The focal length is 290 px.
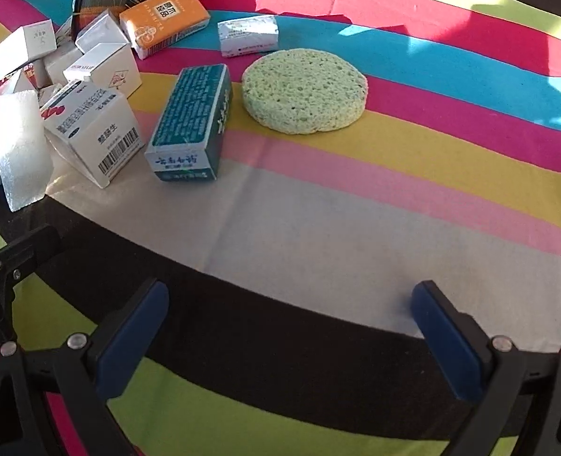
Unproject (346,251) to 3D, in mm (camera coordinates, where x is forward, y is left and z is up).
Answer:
(127, -29, -10)

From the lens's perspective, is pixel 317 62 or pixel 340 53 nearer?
pixel 317 62

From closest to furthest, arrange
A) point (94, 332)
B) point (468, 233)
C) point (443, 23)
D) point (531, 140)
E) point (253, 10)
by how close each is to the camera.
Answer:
point (94, 332)
point (468, 233)
point (531, 140)
point (443, 23)
point (253, 10)

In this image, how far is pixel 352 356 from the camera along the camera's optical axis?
106 mm

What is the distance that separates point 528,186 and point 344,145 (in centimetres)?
12.8

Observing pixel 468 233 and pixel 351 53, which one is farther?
pixel 351 53

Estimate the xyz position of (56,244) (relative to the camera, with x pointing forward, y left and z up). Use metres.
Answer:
(0.128, 0.127, -0.013)

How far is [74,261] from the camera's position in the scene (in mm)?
127

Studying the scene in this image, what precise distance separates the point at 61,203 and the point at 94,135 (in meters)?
0.055

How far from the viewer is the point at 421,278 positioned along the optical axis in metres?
0.119

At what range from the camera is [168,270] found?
125 millimetres

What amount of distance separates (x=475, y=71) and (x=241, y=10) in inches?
8.87

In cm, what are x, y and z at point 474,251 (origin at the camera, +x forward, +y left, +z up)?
(12.2, -9.7, -1.4)

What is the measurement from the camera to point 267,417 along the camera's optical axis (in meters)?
0.096

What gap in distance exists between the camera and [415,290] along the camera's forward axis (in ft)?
0.355

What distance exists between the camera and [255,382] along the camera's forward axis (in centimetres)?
10.3

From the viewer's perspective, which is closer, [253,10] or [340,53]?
[340,53]

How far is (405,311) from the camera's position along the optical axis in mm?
113

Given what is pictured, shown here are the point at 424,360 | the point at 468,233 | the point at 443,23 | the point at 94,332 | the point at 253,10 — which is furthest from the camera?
the point at 253,10

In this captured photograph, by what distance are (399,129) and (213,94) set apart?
11.0 centimetres

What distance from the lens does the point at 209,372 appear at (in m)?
0.105

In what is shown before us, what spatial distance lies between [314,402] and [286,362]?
2.0 centimetres

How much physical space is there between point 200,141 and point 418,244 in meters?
0.112
